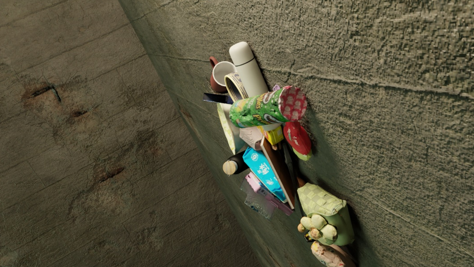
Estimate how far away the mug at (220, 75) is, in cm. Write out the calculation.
Edge pixels: (222, 61), (222, 93)
Real size parallel to the image plane ≈ 9.3 cm
Size in pixels = 93 - 61 = 32 px
Focal length ≈ 410 px
Depth = focal length * real size / size in pixels = 410 * 9.3 / 32 = 119.2 cm
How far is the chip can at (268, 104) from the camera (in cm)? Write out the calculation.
Edge pixels: (229, 115), (307, 101)
Real size parallel to the image plane ≈ 17.5 cm
Size in pixels = sqrt((307 - 229)^2 + (115 - 101)^2) = 79 px
Depth = focal length * real size / size in pixels = 410 * 17.5 / 79 = 90.8 cm
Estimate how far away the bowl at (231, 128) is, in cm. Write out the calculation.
Edge pixels: (221, 103), (239, 151)
Real size parallel to the image plane ≈ 17.5 cm
Size in pixels = sqrt((239 - 221)^2 + (151 - 103)^2) = 51 px
Depth = focal length * real size / size in pixels = 410 * 17.5 / 51 = 140.7 cm
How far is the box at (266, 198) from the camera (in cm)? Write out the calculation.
Edge pixels: (246, 175), (289, 215)
Real size parallel to the image plane ≈ 20.0 cm
Size in pixels = sqrt((289 - 246)^2 + (215 - 175)^2) = 59 px
Depth = focal length * real size / size in pixels = 410 * 20.0 / 59 = 139.0 cm
